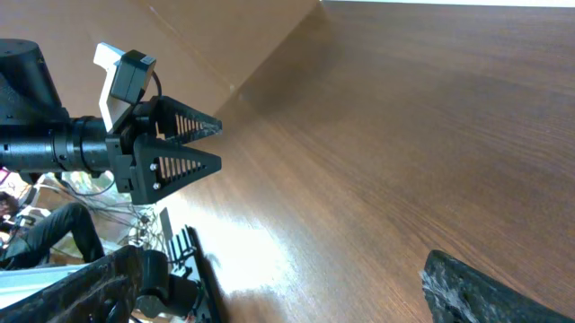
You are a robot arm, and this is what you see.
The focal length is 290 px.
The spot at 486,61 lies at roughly 47.3 centimetres from the camera.
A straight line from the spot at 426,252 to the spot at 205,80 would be 80.1 centimetres long.
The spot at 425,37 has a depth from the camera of 58.8 centimetres.
